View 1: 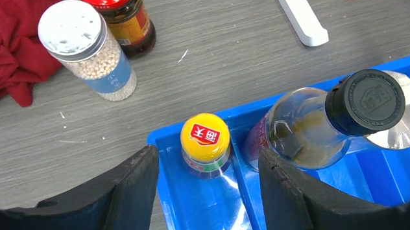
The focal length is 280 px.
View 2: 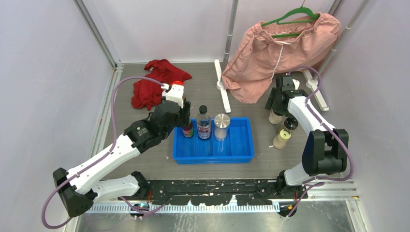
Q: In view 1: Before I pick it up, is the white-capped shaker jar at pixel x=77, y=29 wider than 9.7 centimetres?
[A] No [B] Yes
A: [A]
